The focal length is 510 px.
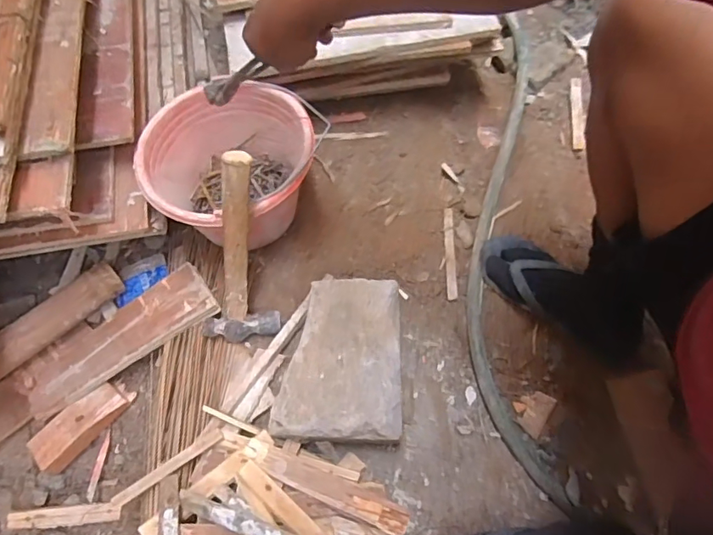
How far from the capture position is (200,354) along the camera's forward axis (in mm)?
754

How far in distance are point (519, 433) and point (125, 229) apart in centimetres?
63.3

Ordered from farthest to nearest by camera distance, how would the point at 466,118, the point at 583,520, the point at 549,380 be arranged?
the point at 466,118 → the point at 549,380 → the point at 583,520

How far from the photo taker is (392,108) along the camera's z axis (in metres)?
0.973

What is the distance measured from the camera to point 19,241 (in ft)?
2.349

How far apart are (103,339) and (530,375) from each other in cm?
65.0

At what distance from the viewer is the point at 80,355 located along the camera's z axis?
75.1cm

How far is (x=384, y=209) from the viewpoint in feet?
2.895

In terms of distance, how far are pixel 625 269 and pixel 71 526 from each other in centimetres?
77.0

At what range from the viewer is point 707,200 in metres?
0.454

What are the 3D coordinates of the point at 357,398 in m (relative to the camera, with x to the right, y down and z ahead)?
(0.001, 0.165, 0.636)

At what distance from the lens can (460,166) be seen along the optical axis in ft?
3.132

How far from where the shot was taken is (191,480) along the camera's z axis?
654mm

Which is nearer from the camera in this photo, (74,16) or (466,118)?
(74,16)

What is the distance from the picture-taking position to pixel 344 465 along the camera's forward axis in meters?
0.669

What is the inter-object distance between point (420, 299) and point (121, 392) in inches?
19.11

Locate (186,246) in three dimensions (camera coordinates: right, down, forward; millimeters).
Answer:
(-289, -35, 850)

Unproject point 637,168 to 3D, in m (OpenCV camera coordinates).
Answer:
(0.245, -0.086, 0.465)

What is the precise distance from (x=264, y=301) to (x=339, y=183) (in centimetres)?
24.7

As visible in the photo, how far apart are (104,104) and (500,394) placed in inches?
27.98

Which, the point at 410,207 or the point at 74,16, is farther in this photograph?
the point at 410,207

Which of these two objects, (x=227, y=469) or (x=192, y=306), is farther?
(x=192, y=306)

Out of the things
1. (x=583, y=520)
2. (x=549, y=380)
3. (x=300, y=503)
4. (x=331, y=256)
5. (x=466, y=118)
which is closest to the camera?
(x=300, y=503)
